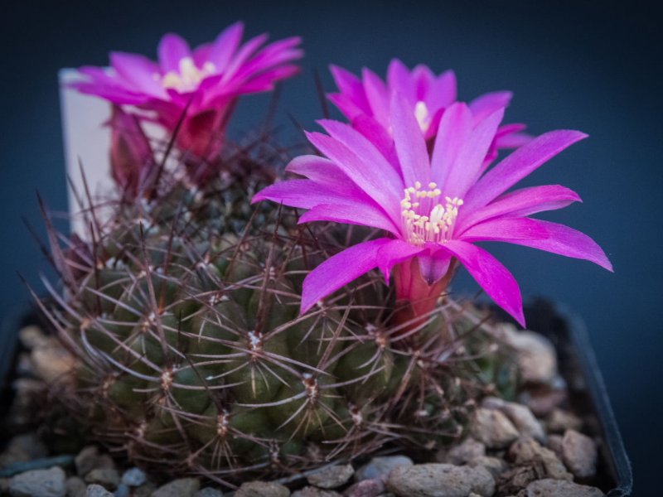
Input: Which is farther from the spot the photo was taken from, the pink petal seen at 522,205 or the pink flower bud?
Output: pink flower bud
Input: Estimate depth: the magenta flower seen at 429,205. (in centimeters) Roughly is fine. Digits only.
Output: 16
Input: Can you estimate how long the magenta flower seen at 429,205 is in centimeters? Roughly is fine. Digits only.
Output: 4
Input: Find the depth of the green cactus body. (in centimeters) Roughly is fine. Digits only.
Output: 15
